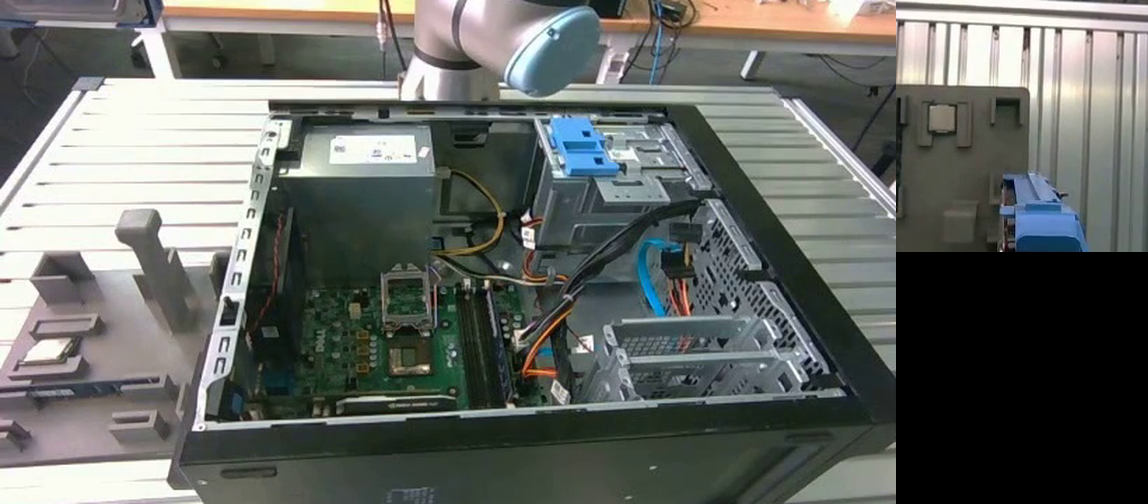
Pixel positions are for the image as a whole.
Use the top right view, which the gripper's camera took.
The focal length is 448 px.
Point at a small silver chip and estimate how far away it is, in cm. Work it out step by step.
Pixel: (944, 117)
Endpoints: (941, 104), (941, 133)
Apparent size = 133 − 104 = 29 px
Physical size ≈ 3.4 cm
Depth = focal length × physical size ÷ apparent size = 448 × 3.4 ÷ 29 = 52.5 cm
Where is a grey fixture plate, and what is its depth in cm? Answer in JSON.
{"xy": [944, 184], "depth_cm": 54.3}
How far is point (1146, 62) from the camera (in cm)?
57.1
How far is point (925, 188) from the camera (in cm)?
54.2
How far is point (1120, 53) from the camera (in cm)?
57.4
